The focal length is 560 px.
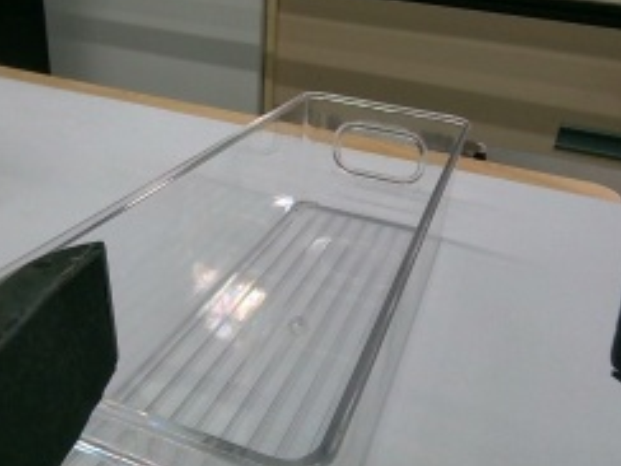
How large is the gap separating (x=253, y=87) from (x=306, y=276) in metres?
1.399

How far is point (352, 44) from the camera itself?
146.9 centimetres

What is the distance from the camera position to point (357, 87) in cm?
152.0

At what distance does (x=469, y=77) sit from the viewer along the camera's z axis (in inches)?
55.09

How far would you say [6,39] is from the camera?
1.518 meters

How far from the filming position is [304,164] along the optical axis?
0.350 m

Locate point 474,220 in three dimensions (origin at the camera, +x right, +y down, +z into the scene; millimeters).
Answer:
(109, -8, 365)

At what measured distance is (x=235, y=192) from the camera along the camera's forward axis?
270 millimetres

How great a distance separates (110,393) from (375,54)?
1386 mm

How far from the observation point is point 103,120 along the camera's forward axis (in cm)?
47.6

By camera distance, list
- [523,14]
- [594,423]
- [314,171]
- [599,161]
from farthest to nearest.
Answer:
[599,161]
[523,14]
[314,171]
[594,423]

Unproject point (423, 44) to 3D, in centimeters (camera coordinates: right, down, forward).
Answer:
(28.9, -48.0, 140.1)

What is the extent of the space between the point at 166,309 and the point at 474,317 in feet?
0.475

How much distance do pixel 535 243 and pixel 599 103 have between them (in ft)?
3.812

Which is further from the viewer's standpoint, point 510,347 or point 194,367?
point 510,347

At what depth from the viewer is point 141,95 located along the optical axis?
2.055ft

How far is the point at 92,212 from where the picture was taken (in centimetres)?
33.0

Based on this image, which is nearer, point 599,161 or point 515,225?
point 515,225

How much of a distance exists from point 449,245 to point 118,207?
0.687 ft

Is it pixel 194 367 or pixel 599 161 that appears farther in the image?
pixel 599 161

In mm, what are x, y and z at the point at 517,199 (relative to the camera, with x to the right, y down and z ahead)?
(150, -24, 398)

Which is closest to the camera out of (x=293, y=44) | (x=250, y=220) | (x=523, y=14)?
(x=250, y=220)

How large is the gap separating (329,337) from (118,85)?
1.713m
